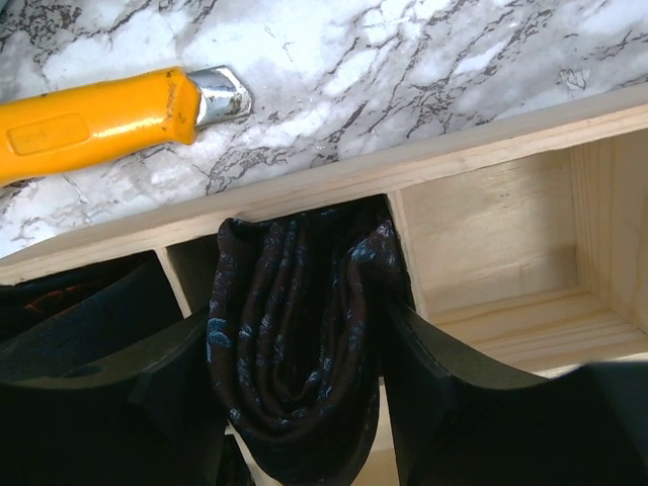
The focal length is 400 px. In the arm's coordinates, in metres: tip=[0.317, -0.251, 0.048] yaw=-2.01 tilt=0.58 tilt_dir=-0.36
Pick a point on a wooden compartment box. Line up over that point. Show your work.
Wooden compartment box: at (520, 212)
Spot straight below the gripper: (309, 298)
Gap right in the image: about 0.087 m
Gap up in the image: about 0.028 m
Image right, in the arm's axes = (cos(yaw), sin(yaw)) = (cos(-2.01), sin(-2.01)) = (-0.425, -0.905)
Image up, in the arm's axes = (-sin(yaw), cos(yaw)) = (0.905, -0.425)
Move = gap right * image right + gap up * image up = 0.087 * (-0.425, -0.905) + 0.028 * (0.905, -0.425) = (-0.012, -0.091) m
New position = tip + move = (0.317, -0.251) + (-0.012, -0.091) = (0.305, -0.342) m
Length of the move = sqrt((-0.012)^2 + (-0.091)^2) = 0.092 m
Already lined up (within 0.02 m)? 0.092 >= 0.02, so no
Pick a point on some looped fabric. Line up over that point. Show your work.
Looped fabric: at (300, 280)
Spot straight below the gripper: (309, 298)
Gap right in the image: about 0.000 m
Gap up in the image: about 0.019 m
Image right, in the arm's axes = (cos(yaw), sin(yaw)) = (cos(-2.01), sin(-2.01)) = (-0.425, -0.905)
Image up, in the arm's axes = (-sin(yaw), cos(yaw)) = (0.905, -0.425)
Move = gap right * image right + gap up * image up = 0.000 * (-0.425, -0.905) + 0.019 * (0.905, -0.425) = (0.017, -0.008) m
New position = tip + move = (0.317, -0.251) + (0.017, -0.008) = (0.334, -0.259) m
Length of the move = sqrt(0.017^2 + (-0.008)^2) = 0.019 m
Already lined up (within 0.02 m)? 0.019 < 0.02, so yes
